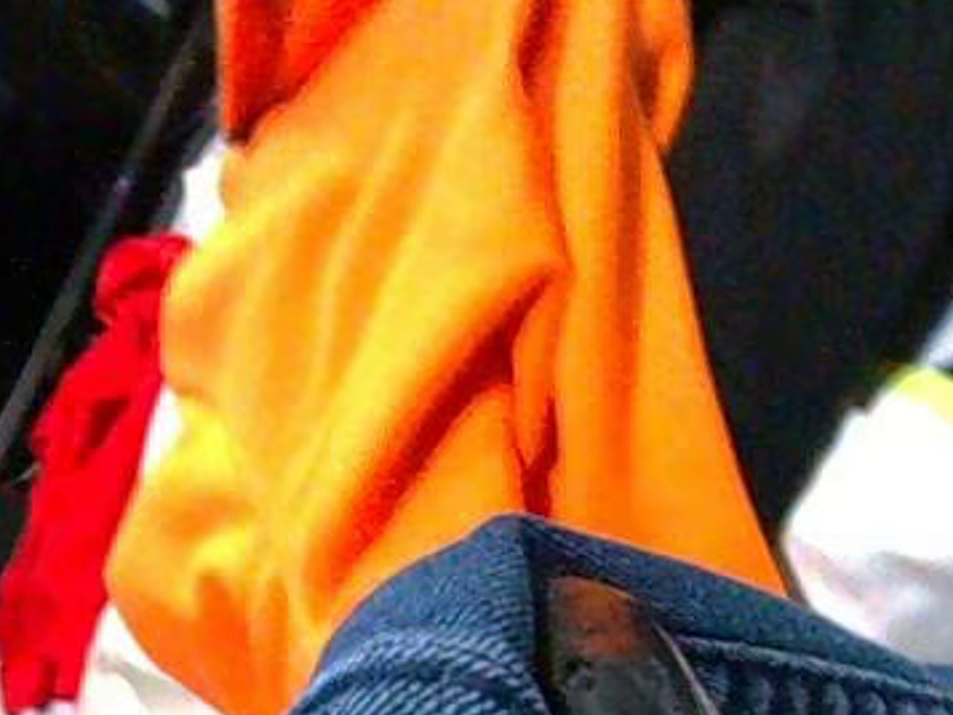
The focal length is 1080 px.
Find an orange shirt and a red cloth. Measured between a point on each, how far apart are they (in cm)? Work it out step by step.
Orange shirt: at (431, 332), depth ≈ 23.4 cm
Red cloth: at (92, 425), depth ≈ 65.5 cm
Difference in the image plane ≈ 20.0 cm
Depth difference = 65.5 − 23.4 = 42.1 cm
Straight-line distance = √(difference in the image plane² + depth difference²) = √(20.0² + 42.1²) = 46.6 cm
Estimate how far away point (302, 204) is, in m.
0.271
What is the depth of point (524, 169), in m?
0.220
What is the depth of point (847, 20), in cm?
20.2
